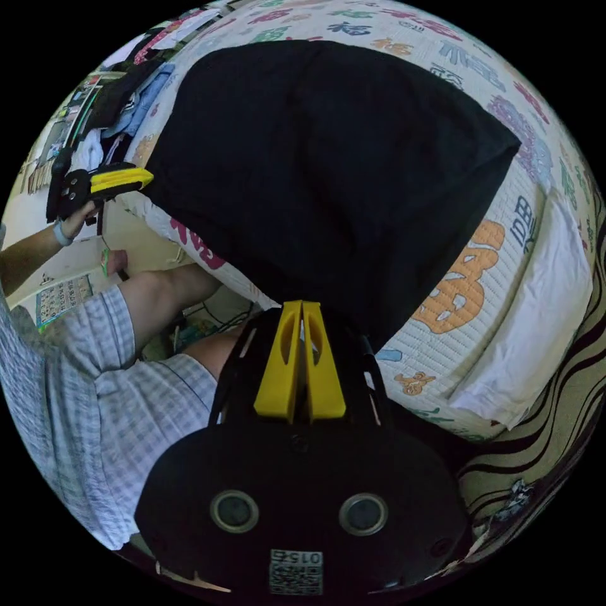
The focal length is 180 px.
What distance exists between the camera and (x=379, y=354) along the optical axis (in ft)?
0.61

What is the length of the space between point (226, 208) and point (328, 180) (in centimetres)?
11.8

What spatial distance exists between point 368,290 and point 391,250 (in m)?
0.04

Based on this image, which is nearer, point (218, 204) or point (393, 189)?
point (393, 189)

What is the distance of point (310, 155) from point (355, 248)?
99mm

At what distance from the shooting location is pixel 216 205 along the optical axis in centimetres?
17.7

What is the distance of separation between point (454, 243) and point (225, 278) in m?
0.27

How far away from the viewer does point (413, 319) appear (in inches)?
6.38

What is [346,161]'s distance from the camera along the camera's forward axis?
0.12 m

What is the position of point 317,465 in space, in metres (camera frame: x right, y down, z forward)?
(0.004, 0.045, 0.039)

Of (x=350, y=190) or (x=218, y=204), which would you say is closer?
(x=350, y=190)

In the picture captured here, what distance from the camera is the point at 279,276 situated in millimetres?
187

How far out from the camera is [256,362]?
0.08 m

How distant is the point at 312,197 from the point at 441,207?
0.390 feet

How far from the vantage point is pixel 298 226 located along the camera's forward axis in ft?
0.52

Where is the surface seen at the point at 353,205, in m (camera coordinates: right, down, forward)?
(0.042, -0.090, 0.137)

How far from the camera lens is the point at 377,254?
14.9 cm

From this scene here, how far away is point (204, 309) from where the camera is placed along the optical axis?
0.83 meters

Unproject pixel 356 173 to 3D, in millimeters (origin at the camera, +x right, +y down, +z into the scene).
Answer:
(45, -117, 125)

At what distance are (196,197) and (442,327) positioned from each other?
335mm
